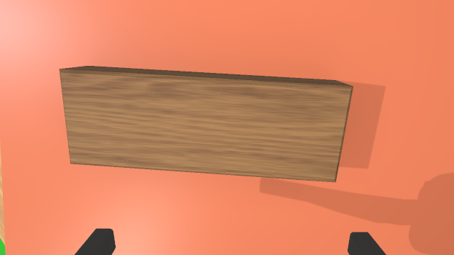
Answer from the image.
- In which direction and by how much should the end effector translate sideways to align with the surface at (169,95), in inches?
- Left by 1.1 inches
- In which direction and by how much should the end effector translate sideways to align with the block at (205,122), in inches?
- Left by 0.5 inches
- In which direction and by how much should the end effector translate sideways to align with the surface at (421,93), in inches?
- Right by 4.0 inches
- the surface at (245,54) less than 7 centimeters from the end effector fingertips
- No
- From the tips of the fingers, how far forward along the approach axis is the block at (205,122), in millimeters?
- Approximately 38 millimeters
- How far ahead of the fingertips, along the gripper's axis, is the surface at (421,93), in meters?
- Approximately 0.062 meters
